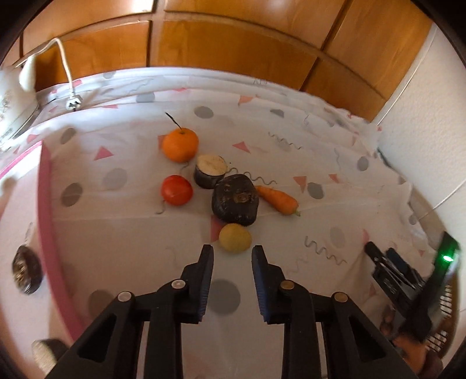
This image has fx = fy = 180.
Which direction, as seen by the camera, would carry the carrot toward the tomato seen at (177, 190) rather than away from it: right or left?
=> left
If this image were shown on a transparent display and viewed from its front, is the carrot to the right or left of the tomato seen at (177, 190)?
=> right
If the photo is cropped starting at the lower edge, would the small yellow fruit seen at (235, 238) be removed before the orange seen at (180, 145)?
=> yes
